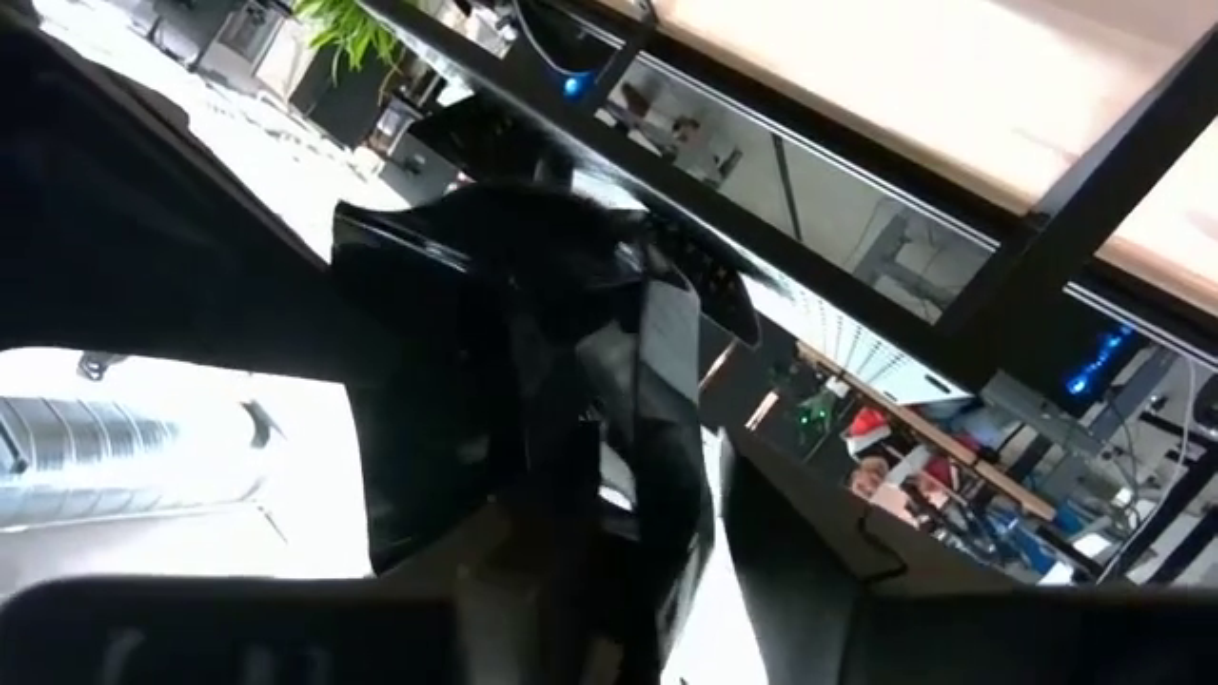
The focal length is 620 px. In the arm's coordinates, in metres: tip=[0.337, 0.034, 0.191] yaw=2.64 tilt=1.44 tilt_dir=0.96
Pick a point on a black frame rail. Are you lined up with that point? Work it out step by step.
Black frame rail: pixel (1041, 263)
Where the gripper would land, going straight down: above the picture
Error right in the picture: about 0.073 m
Error up in the picture: about -0.084 m
Picture right, in the arm's axes = (cos(yaw), sin(yaw)) = (cos(2.64), sin(2.64)) = (-0.877, 0.481)
Picture up, in the arm's axes = (-sin(yaw), cos(yaw)) = (-0.481, -0.877)
Move = error right * picture right + error up * picture up = 0.073 * (-0.877, 0.481) + (-0.084) * (-0.481, -0.877) = (-0.024, 0.109) m
Goal = tip + move = (0.337, 0.034) + (-0.024, 0.109) = (0.313, 0.143) m
Distance to move = sqrt((-0.024)^2 + 0.109^2) = 0.112 m
Lined up (within 0.02 m)? 0.112 >= 0.02, so no
